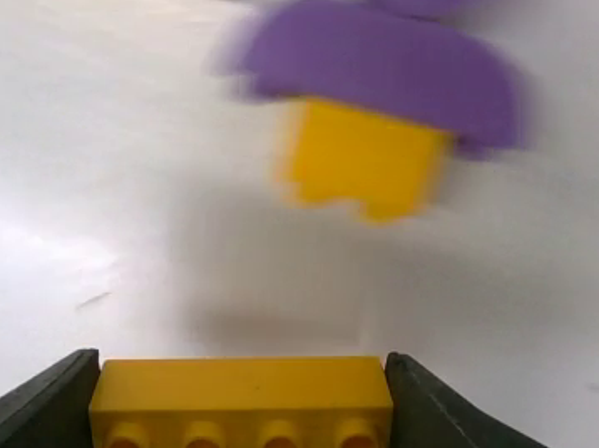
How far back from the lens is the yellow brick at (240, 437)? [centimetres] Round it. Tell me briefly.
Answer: It's 13 cm away.
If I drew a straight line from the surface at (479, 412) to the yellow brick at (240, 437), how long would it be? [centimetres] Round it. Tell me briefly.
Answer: They're about 5 cm apart.
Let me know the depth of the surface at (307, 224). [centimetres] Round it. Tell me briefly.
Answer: The depth is 18 cm.
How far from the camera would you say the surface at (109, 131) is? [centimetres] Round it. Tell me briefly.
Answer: Estimated at 17 cm.
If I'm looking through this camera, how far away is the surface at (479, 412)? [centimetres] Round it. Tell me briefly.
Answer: I'd say 10 cm.
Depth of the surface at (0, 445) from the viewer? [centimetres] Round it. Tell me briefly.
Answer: About 9 cm.
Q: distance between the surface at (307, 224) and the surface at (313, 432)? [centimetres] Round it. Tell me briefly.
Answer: About 6 cm, straight-line.
